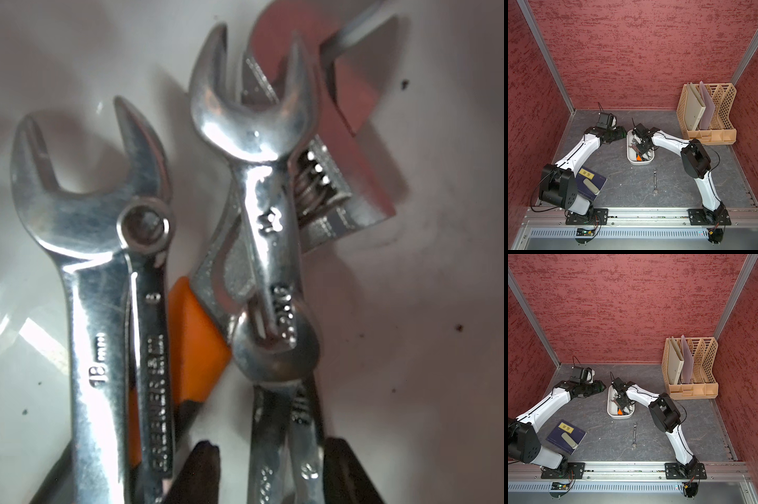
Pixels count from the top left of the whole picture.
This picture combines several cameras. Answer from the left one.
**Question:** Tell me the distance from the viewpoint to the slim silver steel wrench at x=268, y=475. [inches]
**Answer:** 4.1 inches

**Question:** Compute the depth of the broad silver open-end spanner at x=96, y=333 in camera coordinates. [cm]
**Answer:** 9.0 centimetres

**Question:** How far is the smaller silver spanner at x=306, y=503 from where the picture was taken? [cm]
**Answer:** 10.6 centimetres

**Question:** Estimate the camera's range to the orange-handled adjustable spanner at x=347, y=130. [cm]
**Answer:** 9.1 centimetres

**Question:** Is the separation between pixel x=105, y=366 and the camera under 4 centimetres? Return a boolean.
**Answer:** false

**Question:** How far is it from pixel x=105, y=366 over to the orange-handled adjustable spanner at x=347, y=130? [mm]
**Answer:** 84 millimetres

